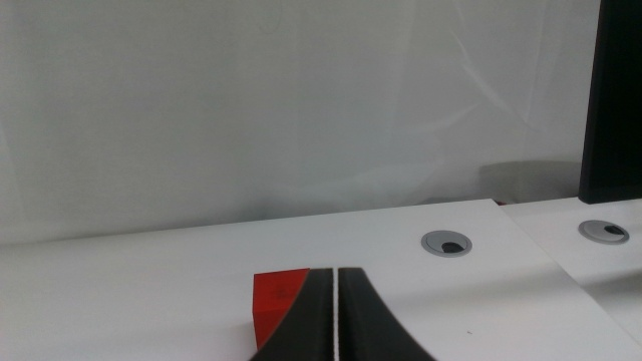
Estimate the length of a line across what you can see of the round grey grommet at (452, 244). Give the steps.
Actual size: about 5.6 cm
Edge pixels: (421, 244), (470, 244)
Apparent size = 470 - 421 = 49 px
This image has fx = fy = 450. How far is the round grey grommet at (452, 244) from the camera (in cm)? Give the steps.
Distance from the camera = focal length * actual size / apparent size = 450 * 5.6 / 49 = 51.4 cm
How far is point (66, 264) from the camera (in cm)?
51.7
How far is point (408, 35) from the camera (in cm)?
55.3
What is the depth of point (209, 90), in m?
0.53
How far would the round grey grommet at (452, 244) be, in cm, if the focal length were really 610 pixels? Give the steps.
Distance from the camera = focal length * actual size / apparent size = 610 * 5.6 / 49 = 69.7 cm
